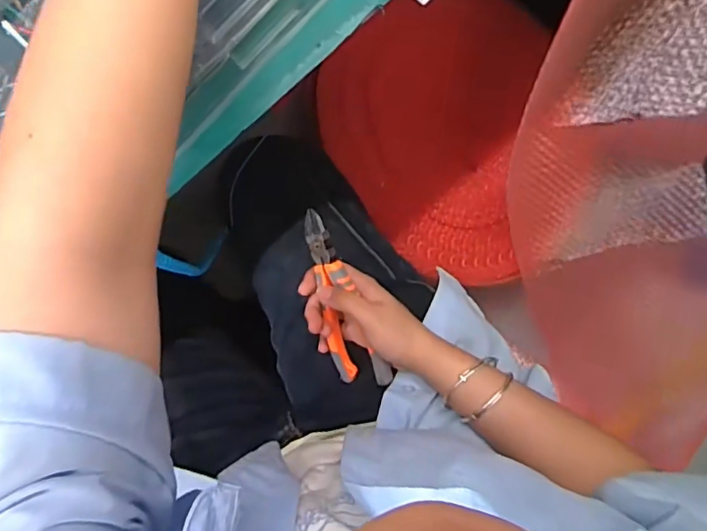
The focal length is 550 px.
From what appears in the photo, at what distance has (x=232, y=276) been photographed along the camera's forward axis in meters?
0.64

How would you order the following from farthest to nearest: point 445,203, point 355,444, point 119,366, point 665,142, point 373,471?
point 445,203 → point 665,142 → point 355,444 → point 373,471 → point 119,366

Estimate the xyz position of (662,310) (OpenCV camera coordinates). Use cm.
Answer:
(46.4, 6.8, 82.4)

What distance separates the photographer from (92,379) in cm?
20.8

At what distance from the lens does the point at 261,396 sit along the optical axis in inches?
22.22

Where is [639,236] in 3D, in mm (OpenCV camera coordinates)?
(383, -38, 733)

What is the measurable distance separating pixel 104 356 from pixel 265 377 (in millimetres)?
375

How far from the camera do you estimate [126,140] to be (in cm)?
22.5

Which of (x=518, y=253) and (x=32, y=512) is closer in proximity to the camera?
(x=32, y=512)

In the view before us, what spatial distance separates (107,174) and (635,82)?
1.754 ft

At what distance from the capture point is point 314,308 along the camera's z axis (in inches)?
18.69

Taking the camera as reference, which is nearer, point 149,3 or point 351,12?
point 149,3

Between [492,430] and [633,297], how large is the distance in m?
0.52

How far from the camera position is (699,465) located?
1.07 meters

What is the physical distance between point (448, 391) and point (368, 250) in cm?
16.3

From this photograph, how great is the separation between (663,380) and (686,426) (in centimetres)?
8.7

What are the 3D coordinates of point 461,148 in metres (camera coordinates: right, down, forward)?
(0.160, -0.175, 0.818)

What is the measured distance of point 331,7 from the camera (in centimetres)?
34.9

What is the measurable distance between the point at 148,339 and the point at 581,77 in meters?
0.52

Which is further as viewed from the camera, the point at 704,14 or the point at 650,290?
the point at 650,290

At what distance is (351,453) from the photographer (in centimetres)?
33.1

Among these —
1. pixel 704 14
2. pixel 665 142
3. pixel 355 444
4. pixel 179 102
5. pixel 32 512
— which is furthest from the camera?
pixel 665 142

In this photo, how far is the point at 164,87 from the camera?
24.3 centimetres
